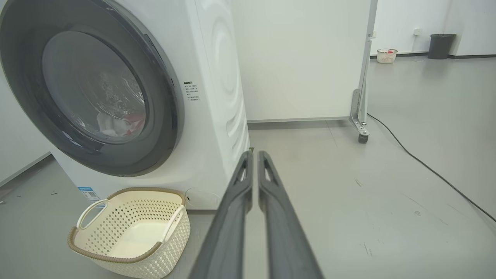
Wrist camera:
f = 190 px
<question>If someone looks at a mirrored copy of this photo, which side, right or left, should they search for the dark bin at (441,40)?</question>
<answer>Left.</answer>
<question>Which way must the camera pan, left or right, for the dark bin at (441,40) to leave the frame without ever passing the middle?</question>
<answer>Left.</answer>
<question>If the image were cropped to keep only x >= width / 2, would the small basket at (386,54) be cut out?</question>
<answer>No.</answer>
